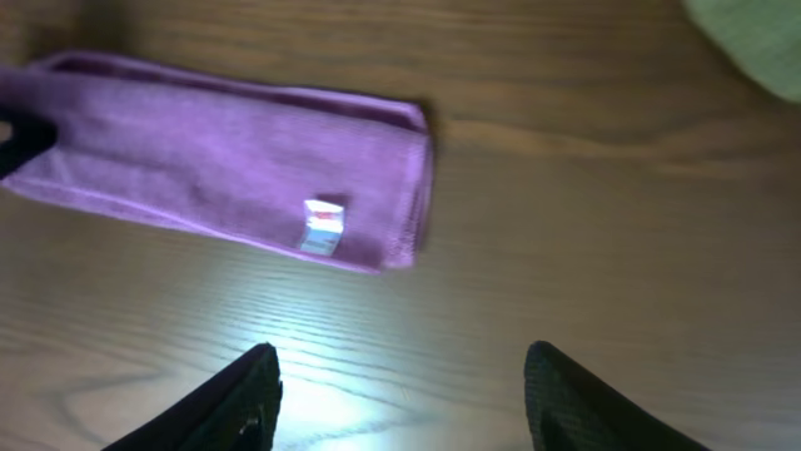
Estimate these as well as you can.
Question: Direction check: does moving the white tag @ (323, 213) to the cloth @ (193, 152) mean going left or right in the image?
Answer: Left.

Question: Quick check: if the gripper pushes 9.7 centimetres straight ahead, do the fingertips stop short of the cloth @ (193, 152)?
Answer: Yes.

